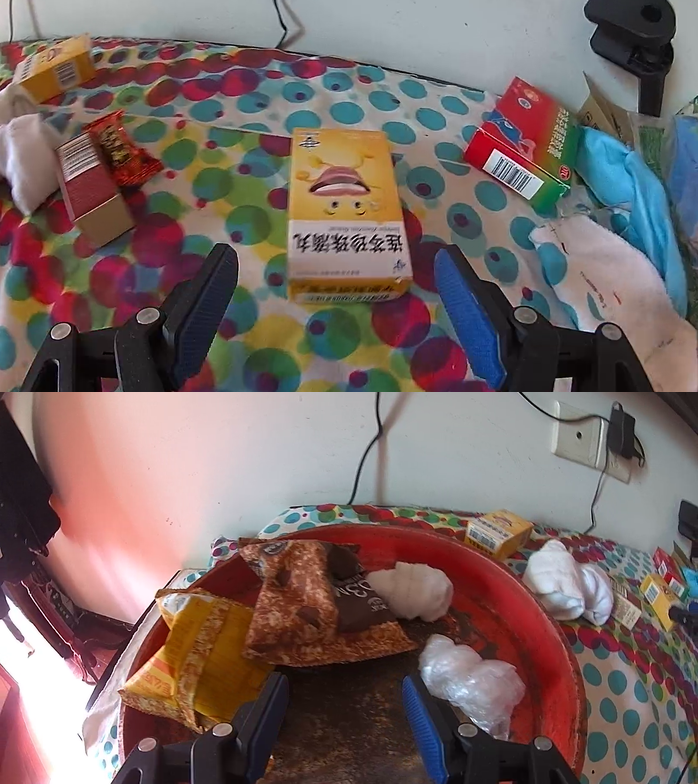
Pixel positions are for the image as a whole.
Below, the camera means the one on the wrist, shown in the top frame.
Tell me the width of the yellow box at (347,215) in the real world. Answer in a sentence. That'd be about 2.0 inches.
